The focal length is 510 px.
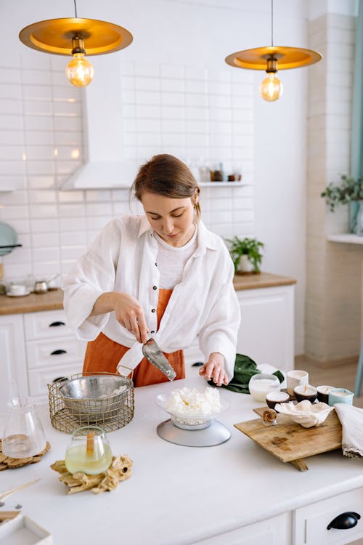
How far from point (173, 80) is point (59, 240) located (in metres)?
1.51

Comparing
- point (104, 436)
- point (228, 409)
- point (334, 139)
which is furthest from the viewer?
point (334, 139)

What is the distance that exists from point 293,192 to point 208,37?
58.9 inches

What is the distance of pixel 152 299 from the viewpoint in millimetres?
1932

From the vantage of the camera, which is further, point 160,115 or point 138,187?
point 160,115

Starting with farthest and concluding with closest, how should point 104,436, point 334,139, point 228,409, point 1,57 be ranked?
point 334,139 > point 1,57 > point 228,409 > point 104,436

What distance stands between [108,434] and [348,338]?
3.64m

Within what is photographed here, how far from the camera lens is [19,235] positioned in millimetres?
3660

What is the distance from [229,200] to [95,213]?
1.16 metres

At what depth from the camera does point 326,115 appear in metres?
4.34

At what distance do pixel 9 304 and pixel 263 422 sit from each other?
2.13 meters

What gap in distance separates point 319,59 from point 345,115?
253 cm

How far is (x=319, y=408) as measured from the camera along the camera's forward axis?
61.2 inches

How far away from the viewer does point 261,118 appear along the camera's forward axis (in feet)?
14.4

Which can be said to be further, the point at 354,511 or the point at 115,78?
the point at 115,78

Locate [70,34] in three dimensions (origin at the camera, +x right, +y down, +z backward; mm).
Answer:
(-400, -860, -1847)

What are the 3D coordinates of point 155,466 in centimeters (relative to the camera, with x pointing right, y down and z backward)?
(-7, 52, -138)

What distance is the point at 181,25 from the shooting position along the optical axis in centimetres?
395

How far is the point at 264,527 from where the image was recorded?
124 centimetres

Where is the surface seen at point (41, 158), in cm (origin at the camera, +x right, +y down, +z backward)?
(-101, -82, -367)

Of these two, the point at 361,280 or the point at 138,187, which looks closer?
the point at 138,187

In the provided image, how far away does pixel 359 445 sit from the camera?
4.50 ft

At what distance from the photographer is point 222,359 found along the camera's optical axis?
1.84 m
